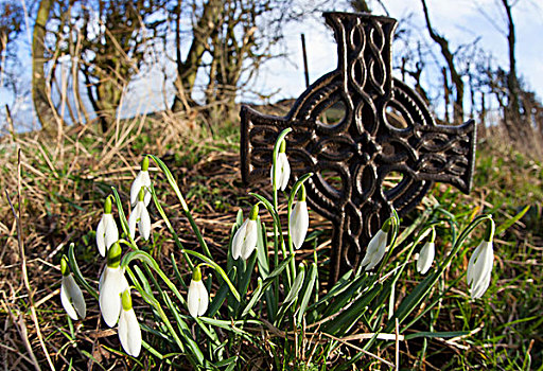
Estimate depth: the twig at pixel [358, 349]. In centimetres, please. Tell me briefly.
Roughly 28.6 centimetres from the viewpoint.
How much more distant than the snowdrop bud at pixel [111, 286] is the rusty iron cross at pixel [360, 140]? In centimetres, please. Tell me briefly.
The rusty iron cross at pixel [360, 140] is 15.2 centimetres farther back.
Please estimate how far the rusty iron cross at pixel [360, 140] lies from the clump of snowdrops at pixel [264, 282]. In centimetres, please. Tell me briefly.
Roughly 13.4 centimetres in a straight line.
